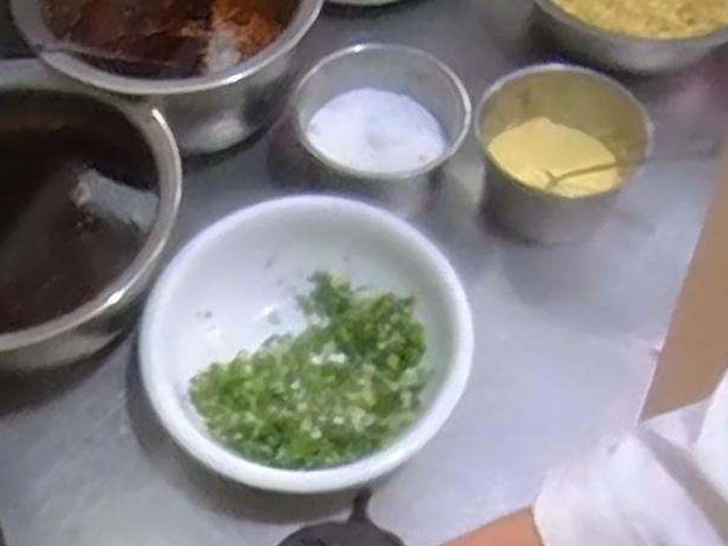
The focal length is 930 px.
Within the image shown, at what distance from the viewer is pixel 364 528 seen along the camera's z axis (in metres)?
0.676

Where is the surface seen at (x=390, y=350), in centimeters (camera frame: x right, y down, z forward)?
(2.1, 6.2, 74.5)

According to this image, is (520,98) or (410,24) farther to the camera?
(410,24)

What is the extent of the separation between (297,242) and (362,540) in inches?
10.01

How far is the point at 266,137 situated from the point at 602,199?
308mm

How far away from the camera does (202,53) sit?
0.865 meters

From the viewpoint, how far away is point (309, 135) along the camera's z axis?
83.1 centimetres

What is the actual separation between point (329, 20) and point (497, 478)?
547 mm

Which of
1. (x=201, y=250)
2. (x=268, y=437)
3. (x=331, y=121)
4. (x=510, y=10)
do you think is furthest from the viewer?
(x=510, y=10)

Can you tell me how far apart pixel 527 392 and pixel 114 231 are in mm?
364

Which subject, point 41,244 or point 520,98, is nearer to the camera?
point 41,244

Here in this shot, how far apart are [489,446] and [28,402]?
36.8 cm

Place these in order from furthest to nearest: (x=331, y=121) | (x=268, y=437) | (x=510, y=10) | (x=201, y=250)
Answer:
(x=510, y=10), (x=331, y=121), (x=201, y=250), (x=268, y=437)

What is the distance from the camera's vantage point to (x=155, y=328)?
0.715 metres

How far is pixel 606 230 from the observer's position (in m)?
0.827

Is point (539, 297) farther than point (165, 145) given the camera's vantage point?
Yes

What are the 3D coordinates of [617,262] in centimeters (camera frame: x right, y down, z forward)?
(22.4, -0.9, 82.8)

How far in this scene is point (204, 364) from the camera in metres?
0.739

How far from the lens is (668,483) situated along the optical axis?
1.427ft

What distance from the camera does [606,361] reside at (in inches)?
31.08

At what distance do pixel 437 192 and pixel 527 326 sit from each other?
5.57 inches

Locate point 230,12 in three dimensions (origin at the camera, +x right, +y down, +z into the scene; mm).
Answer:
(-128, -250, 895)

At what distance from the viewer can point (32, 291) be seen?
726 mm
